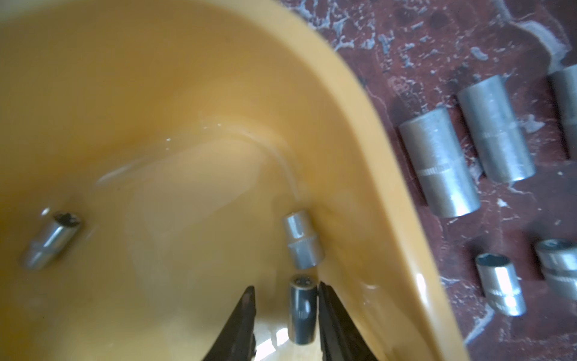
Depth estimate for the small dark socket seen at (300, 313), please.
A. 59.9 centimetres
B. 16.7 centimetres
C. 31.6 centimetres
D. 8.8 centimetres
D
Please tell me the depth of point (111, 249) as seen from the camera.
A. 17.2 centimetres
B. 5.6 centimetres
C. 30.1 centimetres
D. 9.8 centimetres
D
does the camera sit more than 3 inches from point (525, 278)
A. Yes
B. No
A
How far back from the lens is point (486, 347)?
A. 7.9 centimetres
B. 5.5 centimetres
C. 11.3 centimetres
C
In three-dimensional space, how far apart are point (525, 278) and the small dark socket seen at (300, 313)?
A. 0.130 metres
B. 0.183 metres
A
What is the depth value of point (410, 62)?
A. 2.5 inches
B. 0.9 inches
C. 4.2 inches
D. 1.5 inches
C
